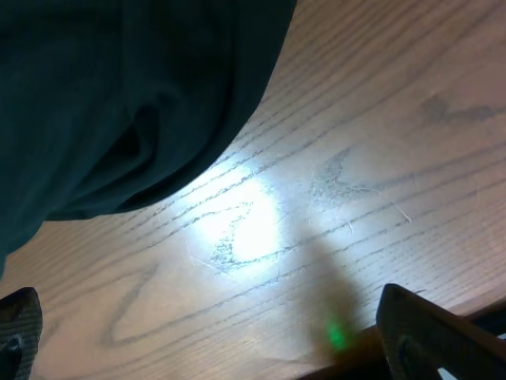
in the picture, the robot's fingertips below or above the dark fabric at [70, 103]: below
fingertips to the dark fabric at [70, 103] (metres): left: 0.080 / up: 0.034 / forward: 0.128
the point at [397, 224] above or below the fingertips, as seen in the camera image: above
